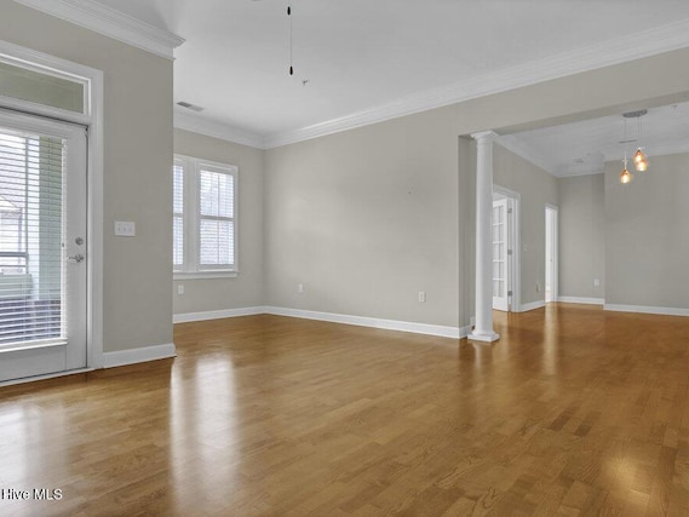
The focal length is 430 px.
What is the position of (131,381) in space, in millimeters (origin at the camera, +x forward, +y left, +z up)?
(3135, 1549, -898)

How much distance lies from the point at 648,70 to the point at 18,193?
5.19 meters

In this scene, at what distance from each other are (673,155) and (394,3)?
21.2 feet

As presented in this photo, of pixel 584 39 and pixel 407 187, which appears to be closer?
pixel 584 39

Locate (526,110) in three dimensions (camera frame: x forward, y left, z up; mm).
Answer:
(4491, -1875, 1524)

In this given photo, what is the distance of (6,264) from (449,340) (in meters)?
4.09

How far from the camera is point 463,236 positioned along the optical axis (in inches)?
201

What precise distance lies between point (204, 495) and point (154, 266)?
2658mm

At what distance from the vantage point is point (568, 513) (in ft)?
4.99

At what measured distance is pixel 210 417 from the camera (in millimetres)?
2453

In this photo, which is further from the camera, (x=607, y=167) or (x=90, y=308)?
(x=607, y=167)

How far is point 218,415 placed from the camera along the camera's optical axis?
97.4 inches

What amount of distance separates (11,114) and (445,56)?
3.66 meters

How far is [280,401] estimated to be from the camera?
273 cm

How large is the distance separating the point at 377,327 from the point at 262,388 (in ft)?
9.54

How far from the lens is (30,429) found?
2.25m

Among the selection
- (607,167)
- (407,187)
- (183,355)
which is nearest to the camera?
(183,355)

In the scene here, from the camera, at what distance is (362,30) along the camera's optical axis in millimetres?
3742

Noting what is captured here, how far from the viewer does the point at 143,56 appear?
12.3 feet

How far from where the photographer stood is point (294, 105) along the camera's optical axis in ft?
18.5

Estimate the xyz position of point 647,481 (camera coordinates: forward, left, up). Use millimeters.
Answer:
(1761, -1222, -899)

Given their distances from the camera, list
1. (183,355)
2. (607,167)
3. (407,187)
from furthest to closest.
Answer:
(607,167) → (407,187) → (183,355)

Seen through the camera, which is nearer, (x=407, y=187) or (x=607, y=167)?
(x=407, y=187)
